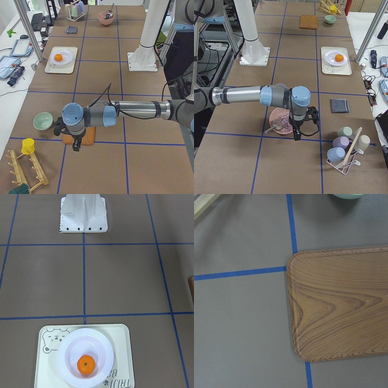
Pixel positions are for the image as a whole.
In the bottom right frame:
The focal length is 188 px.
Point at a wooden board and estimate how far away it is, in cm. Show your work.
Position in the image: (345, 303)
Endpoints: (343, 250), (351, 356)
Size in the image = √((351 - 343)² + (356 - 250)²) = 106 px
Actual size ≈ 21.1 cm
Distance = focal length × actual size / size in the image = 188 × 21.1 / 106 = 37.4 cm
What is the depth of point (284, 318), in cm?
37.8
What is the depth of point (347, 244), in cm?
38.4
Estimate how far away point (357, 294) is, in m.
0.371
